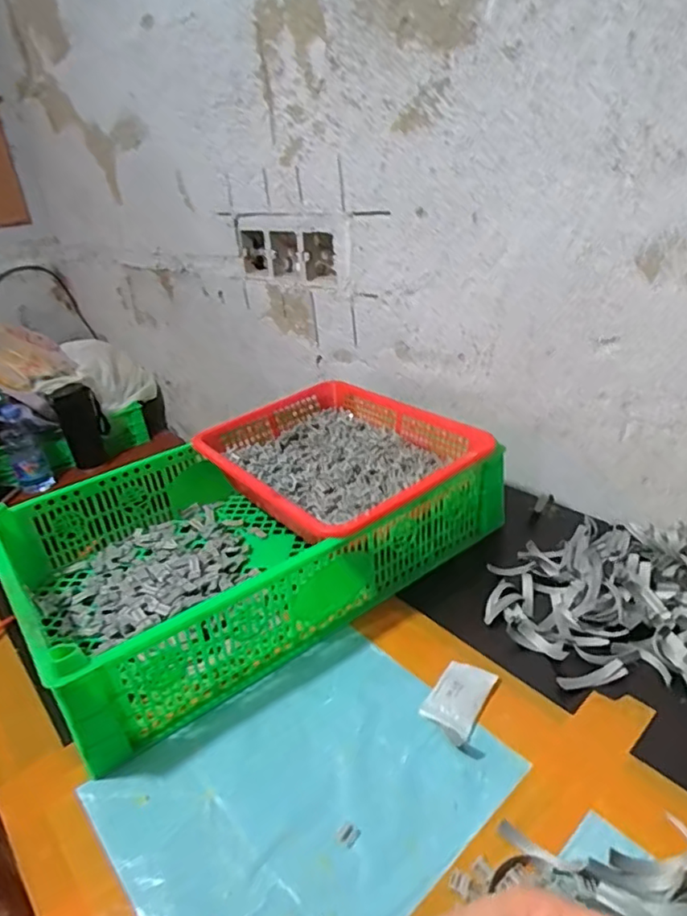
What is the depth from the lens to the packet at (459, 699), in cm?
46.4
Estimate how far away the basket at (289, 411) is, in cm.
68.5
